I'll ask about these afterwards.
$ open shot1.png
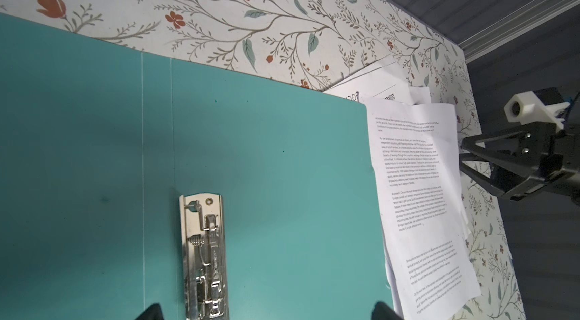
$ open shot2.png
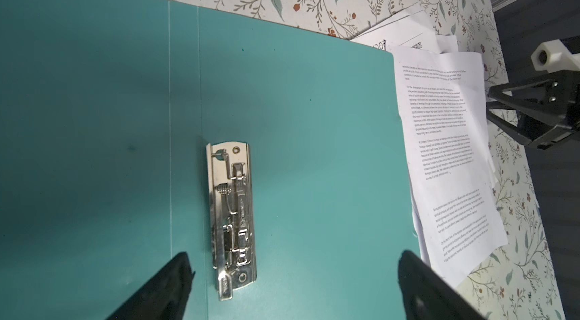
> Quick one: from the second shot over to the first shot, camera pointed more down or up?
up
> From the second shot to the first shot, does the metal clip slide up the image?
no
